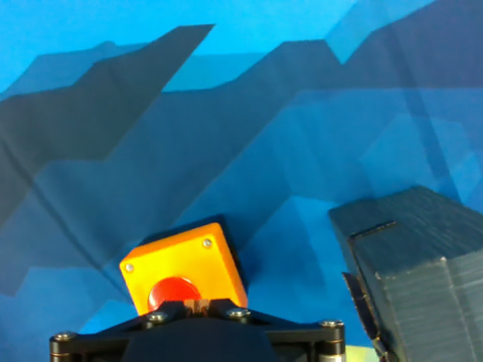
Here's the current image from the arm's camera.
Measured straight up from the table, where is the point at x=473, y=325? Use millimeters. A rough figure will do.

151 mm

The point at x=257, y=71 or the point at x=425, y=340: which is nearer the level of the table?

the point at x=257, y=71

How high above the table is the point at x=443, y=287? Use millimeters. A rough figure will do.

153 mm

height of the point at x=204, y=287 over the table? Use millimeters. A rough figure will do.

66 mm

